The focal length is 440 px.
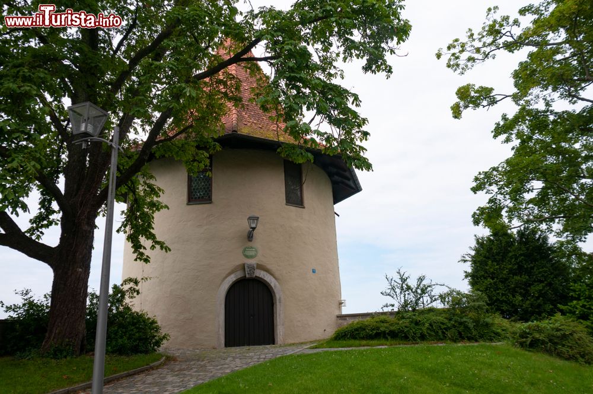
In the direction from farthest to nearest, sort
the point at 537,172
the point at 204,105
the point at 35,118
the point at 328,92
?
the point at 537,172
the point at 204,105
the point at 328,92
the point at 35,118

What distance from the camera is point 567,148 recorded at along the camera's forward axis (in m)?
14.6

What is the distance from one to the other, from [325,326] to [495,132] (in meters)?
9.49

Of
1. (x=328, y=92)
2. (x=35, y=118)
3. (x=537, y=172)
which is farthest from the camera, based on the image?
(x=537, y=172)

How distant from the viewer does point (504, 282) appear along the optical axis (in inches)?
577

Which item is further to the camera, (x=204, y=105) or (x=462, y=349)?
(x=204, y=105)

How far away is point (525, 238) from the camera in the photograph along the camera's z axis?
598 inches

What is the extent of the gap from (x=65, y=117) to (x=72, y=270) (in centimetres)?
380

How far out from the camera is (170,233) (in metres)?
15.0

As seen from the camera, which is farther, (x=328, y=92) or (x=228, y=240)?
(x=228, y=240)

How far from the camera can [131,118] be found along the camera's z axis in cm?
1162

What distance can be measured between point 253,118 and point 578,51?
36.3ft

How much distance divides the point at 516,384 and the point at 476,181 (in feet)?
32.2

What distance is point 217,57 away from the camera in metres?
11.0

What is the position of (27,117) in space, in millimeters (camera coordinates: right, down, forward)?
(-4969, -1463, 8094)

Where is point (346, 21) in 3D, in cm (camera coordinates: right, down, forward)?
(102, -358, 895)

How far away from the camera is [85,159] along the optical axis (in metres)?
11.3

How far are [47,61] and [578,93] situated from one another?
15.9m

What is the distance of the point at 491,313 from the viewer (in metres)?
12.7

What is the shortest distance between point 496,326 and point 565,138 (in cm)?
698

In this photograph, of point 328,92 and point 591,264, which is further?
point 591,264

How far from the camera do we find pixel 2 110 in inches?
319

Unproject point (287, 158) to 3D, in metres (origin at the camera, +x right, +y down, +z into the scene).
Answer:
(-0.33, -1.40, 15.78)
